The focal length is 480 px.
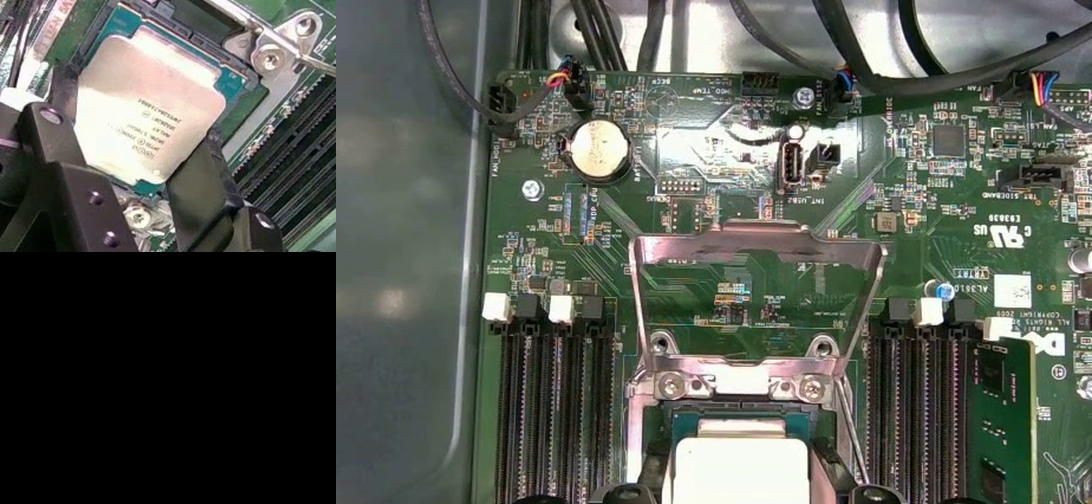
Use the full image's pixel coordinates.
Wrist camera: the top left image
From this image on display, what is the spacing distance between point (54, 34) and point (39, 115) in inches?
1.61

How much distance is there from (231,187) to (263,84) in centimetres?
3.9

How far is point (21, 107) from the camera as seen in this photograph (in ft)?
0.384

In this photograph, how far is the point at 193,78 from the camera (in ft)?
0.469

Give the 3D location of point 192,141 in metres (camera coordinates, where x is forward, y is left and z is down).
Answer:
(0.154, -0.007, 0.005)

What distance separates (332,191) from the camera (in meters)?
0.177

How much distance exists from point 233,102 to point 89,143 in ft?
0.152

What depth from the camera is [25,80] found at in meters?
0.143

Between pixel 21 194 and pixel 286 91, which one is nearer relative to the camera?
pixel 21 194

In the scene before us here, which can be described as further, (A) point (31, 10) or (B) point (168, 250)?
(B) point (168, 250)

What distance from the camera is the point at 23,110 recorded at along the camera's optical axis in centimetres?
11.0

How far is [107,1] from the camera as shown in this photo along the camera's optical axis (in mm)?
134

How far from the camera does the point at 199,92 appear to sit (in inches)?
5.73

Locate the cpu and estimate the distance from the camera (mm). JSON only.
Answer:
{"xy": [149, 101], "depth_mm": 144}

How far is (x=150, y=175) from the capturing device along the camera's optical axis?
6.26 inches

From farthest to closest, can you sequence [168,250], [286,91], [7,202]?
[168,250] > [286,91] > [7,202]

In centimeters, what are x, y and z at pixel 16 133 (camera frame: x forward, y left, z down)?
(10.6, 3.5, 0.2)
